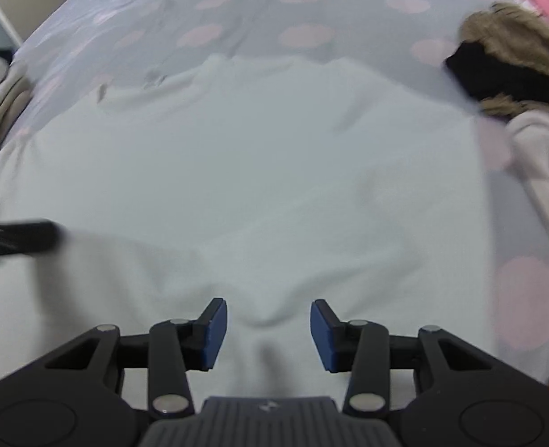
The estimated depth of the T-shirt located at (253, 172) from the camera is 0.282 m.
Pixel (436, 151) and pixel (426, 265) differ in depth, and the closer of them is pixel (426, 265).
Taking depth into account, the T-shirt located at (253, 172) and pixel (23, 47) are 1.220 m apart.
